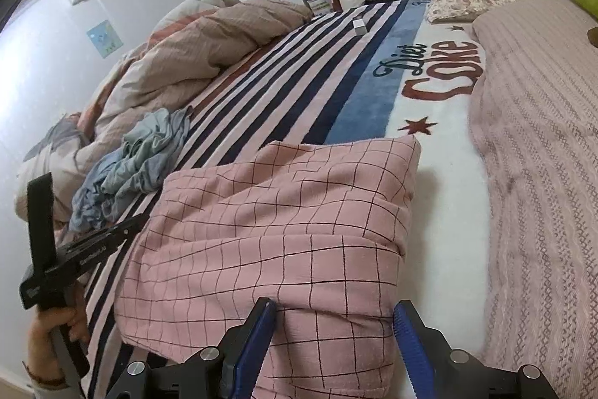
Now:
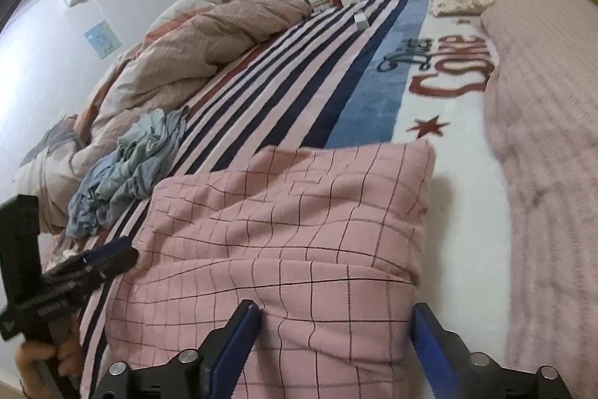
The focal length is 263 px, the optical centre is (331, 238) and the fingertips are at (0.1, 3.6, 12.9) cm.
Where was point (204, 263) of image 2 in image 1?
[214, 243]
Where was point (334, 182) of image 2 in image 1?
[331, 170]
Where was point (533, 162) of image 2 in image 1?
[508, 154]
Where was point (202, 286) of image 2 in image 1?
[213, 263]
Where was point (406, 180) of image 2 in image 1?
[392, 168]
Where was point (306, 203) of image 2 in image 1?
[306, 188]
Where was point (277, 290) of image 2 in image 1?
[281, 260]
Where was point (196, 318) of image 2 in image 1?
[205, 291]
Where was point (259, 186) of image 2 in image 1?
[265, 176]
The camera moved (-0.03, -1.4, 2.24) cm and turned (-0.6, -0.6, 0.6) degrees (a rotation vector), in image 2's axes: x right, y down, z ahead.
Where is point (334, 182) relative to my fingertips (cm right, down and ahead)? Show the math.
Same point in image 1: (331, 170)
Lens distortion: too large to triangulate
Depth ≈ 13.8 cm
Right of the camera = (x − centre x) × depth / focal length = (334 − 331) × 13.8 / 263 = 0.2 cm
Down from the camera = (y − centre y) × depth / focal length = (182 − 238) × 13.8 / 263 = -2.9 cm
From the fingertips = (right, down, depth) − fingertips = (0.2, -2.9, 13.8) − (0.1, 3.6, 12.9) = (0.1, -6.5, 0.9) cm
Between the fingers? no
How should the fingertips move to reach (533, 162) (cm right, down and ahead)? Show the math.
Same point in image 1: (508, 154)
Lens distortion: too large to triangulate
Depth ≈ 12.0 cm
Right of the camera ≈ 12.3 cm
Down from the camera ≈ -4.6 cm
From the fingertips = (right, down, depth) − fingertips = (12.3, -4.6, 12.0) − (0.1, 3.6, 12.9) = (12.2, -8.2, -0.9) cm
Between the fingers? no
